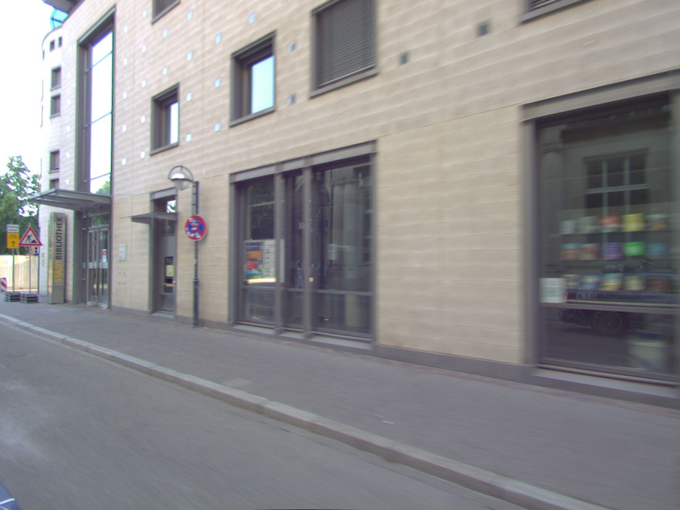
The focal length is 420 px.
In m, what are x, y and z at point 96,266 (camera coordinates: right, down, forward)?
(-8.30, 0.38, 13.83)

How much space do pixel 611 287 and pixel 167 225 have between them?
34.0 ft

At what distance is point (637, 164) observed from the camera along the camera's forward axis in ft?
22.6

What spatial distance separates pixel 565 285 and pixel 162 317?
365 inches

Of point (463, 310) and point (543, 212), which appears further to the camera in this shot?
point (463, 310)

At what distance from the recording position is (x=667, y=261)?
198 inches

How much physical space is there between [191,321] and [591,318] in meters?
7.99

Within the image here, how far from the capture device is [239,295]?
9.09 meters

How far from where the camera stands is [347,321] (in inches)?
449

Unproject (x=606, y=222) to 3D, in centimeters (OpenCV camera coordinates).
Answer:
(321, -39, 541)

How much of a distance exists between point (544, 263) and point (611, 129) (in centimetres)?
236

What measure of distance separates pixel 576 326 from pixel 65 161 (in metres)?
17.4

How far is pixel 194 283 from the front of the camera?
9896 mm

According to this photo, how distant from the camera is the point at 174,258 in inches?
413

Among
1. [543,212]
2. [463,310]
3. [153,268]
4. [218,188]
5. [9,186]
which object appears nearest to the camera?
[543,212]

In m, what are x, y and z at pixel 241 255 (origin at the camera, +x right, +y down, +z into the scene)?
(-2.16, 0.00, 9.13)

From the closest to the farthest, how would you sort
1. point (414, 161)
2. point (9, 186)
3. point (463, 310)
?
point (463, 310) < point (414, 161) < point (9, 186)

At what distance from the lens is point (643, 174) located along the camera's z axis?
23.7 feet

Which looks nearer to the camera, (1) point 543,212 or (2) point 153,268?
(1) point 543,212

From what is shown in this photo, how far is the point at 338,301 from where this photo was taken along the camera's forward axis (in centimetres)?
819

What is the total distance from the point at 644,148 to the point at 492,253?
2.65 metres

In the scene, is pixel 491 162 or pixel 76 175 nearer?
pixel 491 162

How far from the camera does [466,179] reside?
588cm
